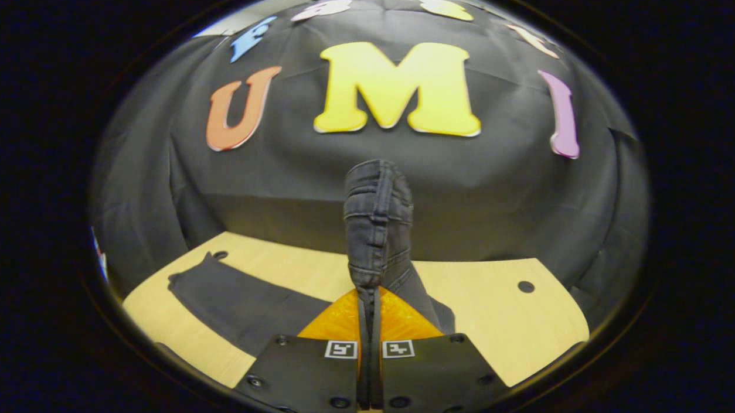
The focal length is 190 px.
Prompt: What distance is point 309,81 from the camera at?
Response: 35.5 centimeters

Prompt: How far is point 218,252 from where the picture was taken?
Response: 45.9 centimeters

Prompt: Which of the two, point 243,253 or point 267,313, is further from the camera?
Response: Point 243,253

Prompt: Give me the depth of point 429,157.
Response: 36.1 centimeters

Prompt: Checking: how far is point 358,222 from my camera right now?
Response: 13.5 centimeters

